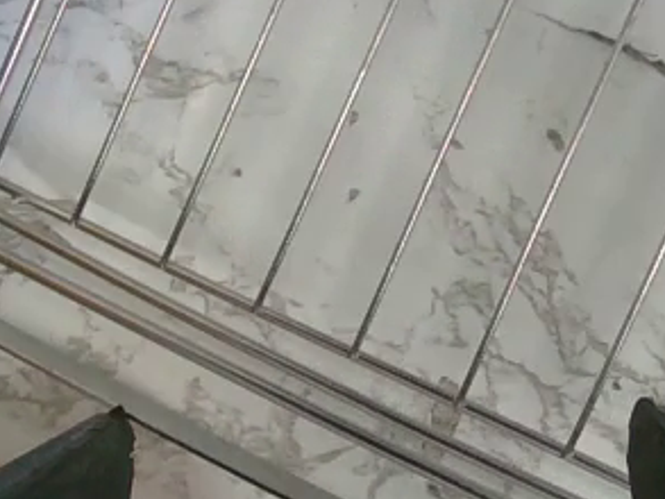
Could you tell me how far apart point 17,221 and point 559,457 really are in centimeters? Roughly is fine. 18
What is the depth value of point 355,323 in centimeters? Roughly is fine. 26
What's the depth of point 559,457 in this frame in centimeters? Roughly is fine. 24
